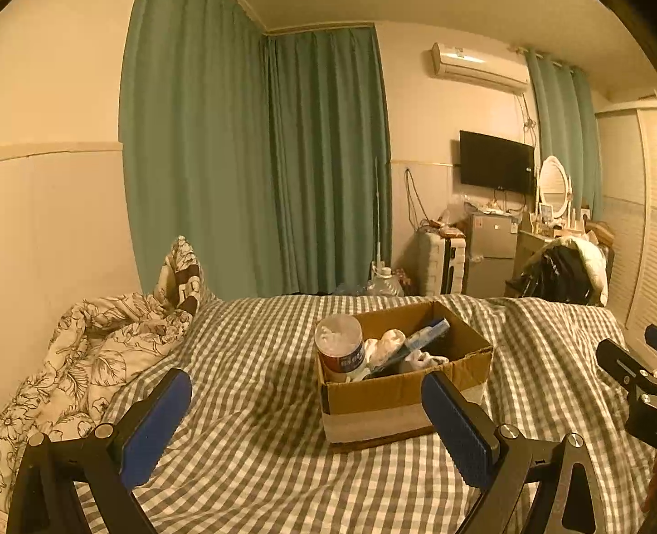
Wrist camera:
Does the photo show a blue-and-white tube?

yes

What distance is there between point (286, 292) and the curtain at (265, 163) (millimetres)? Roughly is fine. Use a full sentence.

The straight-line distance between point (286, 292) and the curtain at (265, 163) is 1131 millimetres.

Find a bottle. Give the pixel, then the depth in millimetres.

(339, 347), 339 millimetres

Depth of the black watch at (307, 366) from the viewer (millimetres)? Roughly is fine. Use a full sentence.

This photo doesn't show any black watch.

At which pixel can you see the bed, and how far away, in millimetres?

(244, 471), 270 millimetres

